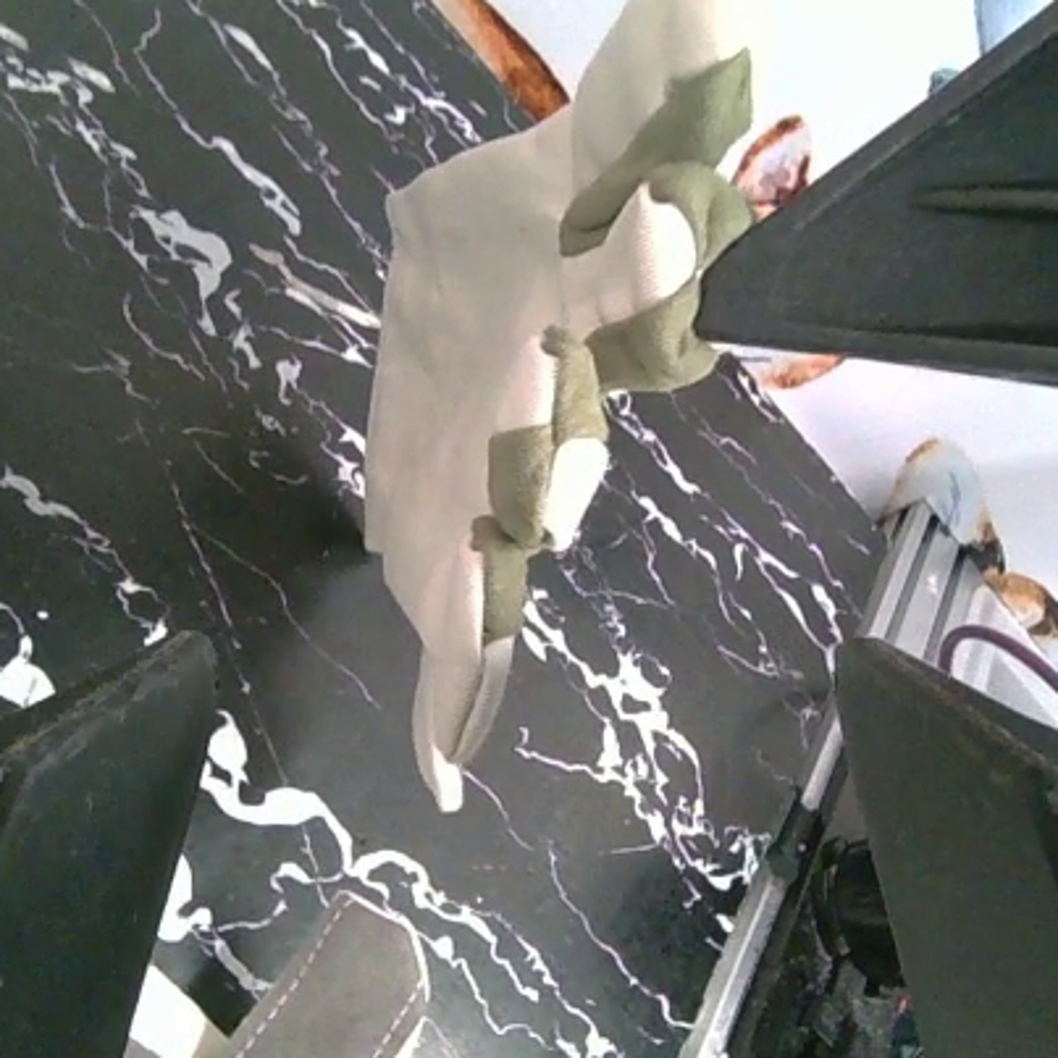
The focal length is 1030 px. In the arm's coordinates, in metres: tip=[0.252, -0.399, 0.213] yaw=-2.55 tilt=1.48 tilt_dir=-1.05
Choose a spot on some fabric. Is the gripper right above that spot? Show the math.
Fabric: at (620, 200)
Going straight down, the gripper lands at: (99, 919)
Gap right in the image: about 0.000 m
Gap up in the image: about 0.075 m
Image right, in the arm's axes = (cos(yaw), sin(yaw)) = (cos(-2.55), sin(-2.55)) = (-0.830, -0.558)
Image up, in the arm's axes = (-sin(yaw), cos(yaw)) = (0.558, -0.830)
Move = gap right * image right + gap up * image up = 0.000 * (-0.830, -0.558) + 0.075 * (0.558, -0.830) = (0.042, -0.062) m
Goal = tip + move = (0.252, -0.399) + (0.042, -0.062) = (0.294, -0.461) m
Distance to move = sqrt(0.042^2 + (-0.062)^2) = 0.075 m
Lined up (within 0.02 m)? 0.075 >= 0.02, so no
